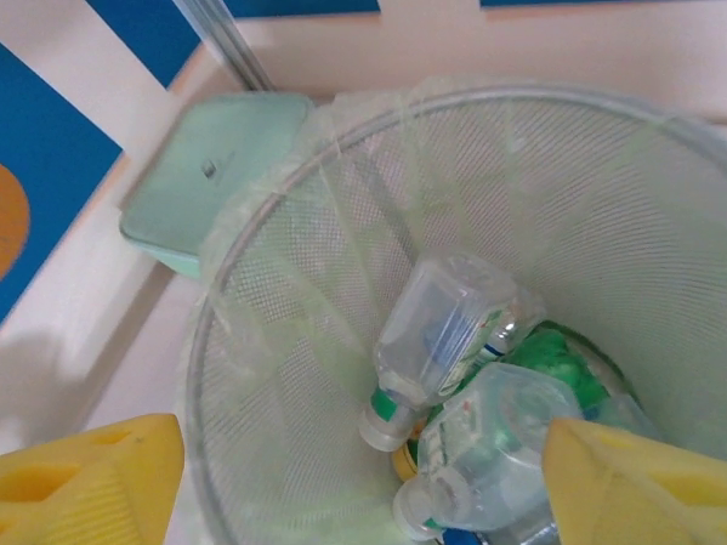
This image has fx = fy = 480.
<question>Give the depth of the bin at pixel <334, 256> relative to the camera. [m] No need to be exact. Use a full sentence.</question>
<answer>In this image, the depth of the bin at pixel <334, 256> is roughly 0.31 m.</answer>
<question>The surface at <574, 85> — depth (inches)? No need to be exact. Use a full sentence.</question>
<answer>The z-distance from the camera to the surface at <574, 85> is 9 in.</answer>
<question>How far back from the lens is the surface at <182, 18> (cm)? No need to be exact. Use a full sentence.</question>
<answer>Seen from the camera, the surface at <182, 18> lies at a depth of 66 cm.</answer>
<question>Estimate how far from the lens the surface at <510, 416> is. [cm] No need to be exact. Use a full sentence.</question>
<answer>The surface at <510, 416> appears at a camera distance of 25 cm.</answer>
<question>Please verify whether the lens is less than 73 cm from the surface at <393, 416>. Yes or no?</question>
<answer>yes</answer>
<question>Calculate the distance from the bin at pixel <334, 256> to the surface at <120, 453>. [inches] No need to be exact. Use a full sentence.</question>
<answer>A string stretched from the bin at pixel <334, 256> to the surface at <120, 453> would measure 10 in.</answer>
